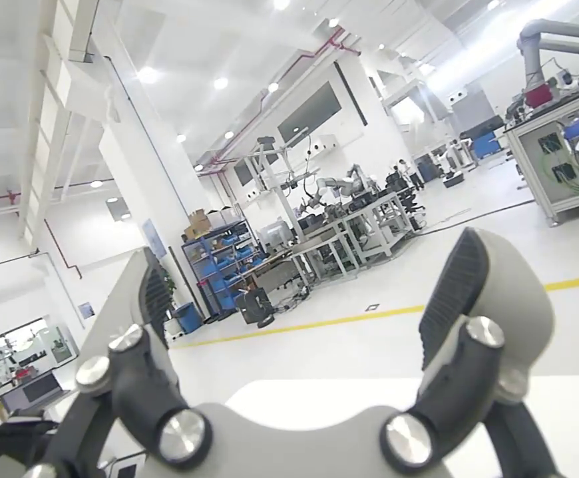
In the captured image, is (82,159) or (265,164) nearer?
(265,164)

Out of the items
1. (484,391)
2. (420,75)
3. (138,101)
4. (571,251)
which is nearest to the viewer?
(484,391)

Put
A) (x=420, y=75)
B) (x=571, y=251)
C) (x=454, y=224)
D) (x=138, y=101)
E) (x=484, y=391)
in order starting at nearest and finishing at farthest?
(x=484, y=391) < (x=571, y=251) < (x=454, y=224) < (x=138, y=101) < (x=420, y=75)

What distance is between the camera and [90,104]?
4803 mm

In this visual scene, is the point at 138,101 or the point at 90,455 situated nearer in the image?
the point at 90,455

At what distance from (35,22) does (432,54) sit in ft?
22.631

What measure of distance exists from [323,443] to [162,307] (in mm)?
74

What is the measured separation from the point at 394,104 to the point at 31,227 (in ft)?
26.831

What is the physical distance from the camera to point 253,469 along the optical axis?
0.184 feet

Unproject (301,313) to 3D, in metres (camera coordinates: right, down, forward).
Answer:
(0.160, 0.894, 3.655)

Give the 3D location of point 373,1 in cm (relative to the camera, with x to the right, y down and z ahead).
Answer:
(144.4, -405.2, 484.4)

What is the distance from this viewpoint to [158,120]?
557.7 cm

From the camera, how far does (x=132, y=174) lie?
5.197 meters

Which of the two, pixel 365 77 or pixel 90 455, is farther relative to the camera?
pixel 365 77

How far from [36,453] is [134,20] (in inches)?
236.15

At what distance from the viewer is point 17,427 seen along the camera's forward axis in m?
0.190

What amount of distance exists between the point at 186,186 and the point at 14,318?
4.061m

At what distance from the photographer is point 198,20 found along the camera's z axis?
4.569m

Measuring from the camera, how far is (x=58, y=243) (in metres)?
6.570

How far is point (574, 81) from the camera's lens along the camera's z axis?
269.4cm

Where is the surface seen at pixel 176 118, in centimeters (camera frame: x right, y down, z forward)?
(-239.6, -258.0, 629.9)

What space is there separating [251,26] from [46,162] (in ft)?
15.017

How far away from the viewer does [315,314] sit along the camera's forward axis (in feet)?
11.061
